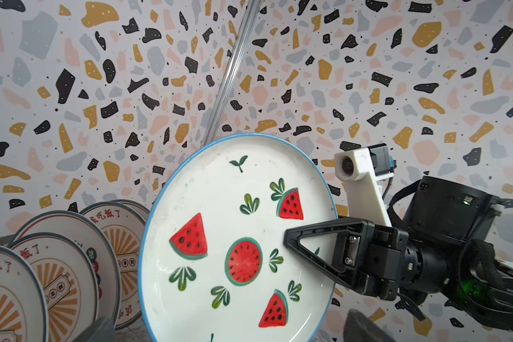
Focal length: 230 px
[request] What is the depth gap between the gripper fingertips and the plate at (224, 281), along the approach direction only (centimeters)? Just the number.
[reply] 9.5
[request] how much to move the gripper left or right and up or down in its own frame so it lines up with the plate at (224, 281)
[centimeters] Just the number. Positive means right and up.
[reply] -0.2, -7.1
